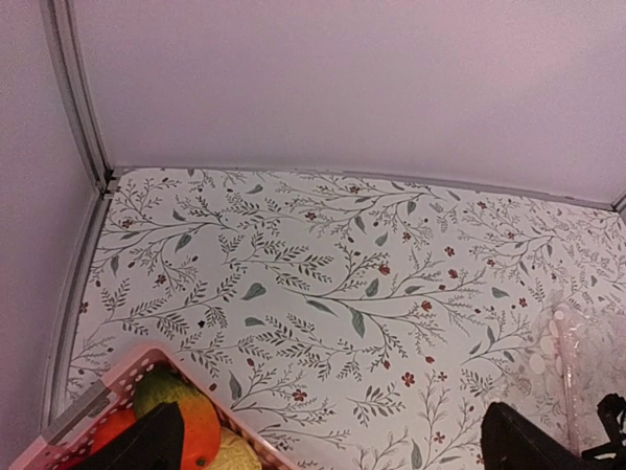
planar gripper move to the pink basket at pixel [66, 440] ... left by 23.8 centimetres and down by 16.6 centimetres
